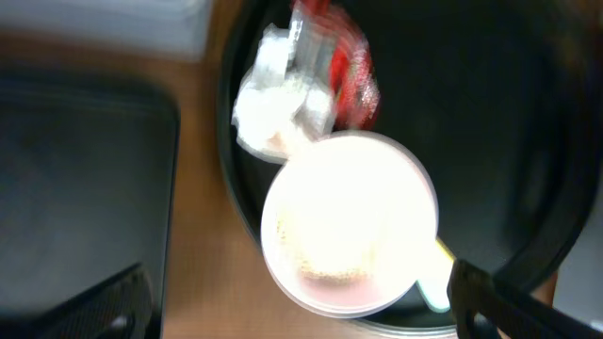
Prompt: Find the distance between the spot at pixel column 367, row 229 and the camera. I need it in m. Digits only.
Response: 0.230

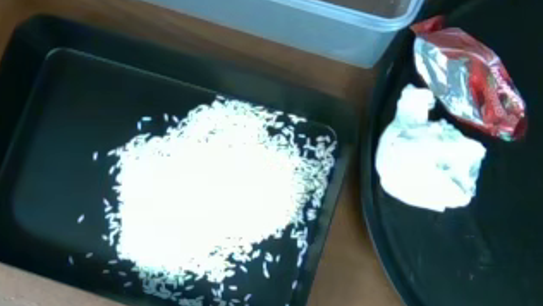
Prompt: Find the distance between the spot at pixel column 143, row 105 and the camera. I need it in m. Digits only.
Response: 0.449

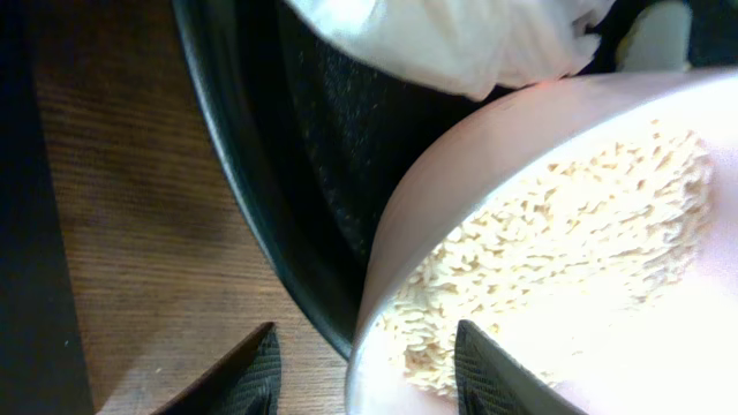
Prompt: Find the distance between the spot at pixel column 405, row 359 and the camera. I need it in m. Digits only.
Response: 0.105

